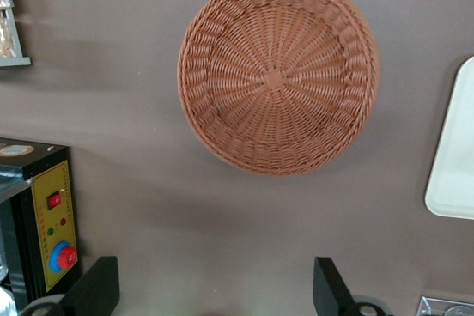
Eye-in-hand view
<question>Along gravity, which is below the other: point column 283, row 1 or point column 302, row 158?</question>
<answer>Point column 283, row 1</answer>
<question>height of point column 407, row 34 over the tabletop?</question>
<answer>0.000 m</answer>
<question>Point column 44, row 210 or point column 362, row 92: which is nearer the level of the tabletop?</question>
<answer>Point column 362, row 92</answer>
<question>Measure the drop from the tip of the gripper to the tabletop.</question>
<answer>0.415 m</answer>
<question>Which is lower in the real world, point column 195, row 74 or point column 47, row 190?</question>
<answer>Point column 195, row 74</answer>
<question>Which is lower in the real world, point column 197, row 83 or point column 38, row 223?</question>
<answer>Point column 197, row 83</answer>
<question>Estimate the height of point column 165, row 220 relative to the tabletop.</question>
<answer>0.000 m</answer>
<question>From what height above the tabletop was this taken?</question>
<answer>0.550 m</answer>
